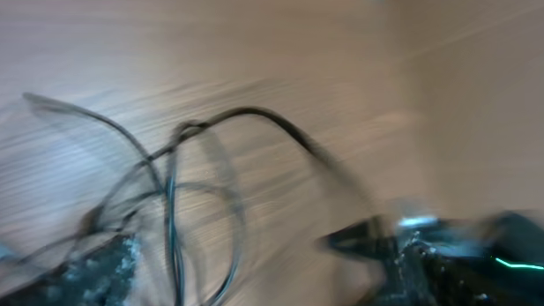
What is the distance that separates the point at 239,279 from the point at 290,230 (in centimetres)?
12.0

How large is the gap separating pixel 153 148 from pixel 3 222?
161 millimetres

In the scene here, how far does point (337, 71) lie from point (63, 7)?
0.491 m

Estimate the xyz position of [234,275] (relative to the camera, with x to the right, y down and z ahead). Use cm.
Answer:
(-5.5, 17.9, 41.9)

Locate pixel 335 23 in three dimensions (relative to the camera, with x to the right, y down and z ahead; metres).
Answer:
(0.145, -0.296, 0.650)

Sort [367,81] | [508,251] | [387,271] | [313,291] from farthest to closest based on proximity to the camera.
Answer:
1. [367,81]
2. [313,291]
3. [387,271]
4. [508,251]

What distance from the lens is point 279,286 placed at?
464 millimetres

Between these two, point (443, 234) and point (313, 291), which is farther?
point (313, 291)

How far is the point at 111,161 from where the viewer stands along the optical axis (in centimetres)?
34.0

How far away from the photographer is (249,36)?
49.4 centimetres

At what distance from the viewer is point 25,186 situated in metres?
0.289

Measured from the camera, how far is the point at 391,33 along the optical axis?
812 mm

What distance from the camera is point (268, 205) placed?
0.472 meters

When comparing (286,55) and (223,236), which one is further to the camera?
(286,55)

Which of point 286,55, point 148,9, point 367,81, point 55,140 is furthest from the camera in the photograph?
point 367,81

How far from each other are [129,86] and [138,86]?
0.038ft

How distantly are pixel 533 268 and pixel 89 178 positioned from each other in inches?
17.80

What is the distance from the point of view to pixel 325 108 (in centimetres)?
59.2

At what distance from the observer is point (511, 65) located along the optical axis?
2.404 feet

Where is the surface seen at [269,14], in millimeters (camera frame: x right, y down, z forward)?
(-5, -257, 529)

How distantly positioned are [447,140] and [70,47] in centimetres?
95.8

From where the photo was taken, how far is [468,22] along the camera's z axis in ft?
2.559
